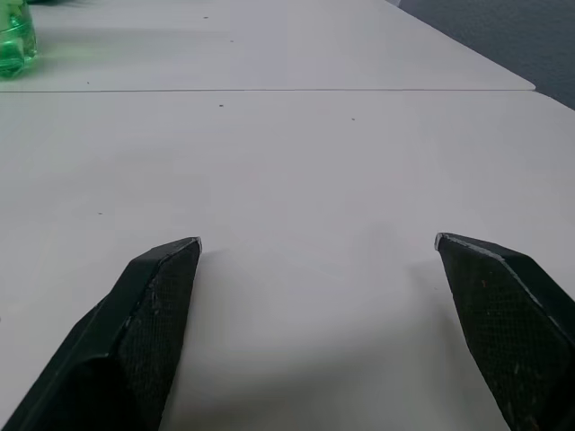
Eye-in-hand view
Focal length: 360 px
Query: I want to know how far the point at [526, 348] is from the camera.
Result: about 2.5 inches
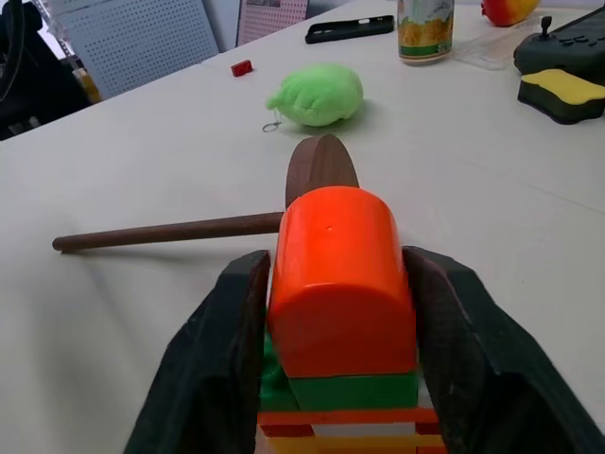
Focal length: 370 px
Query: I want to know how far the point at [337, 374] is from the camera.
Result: about 3.6 inches
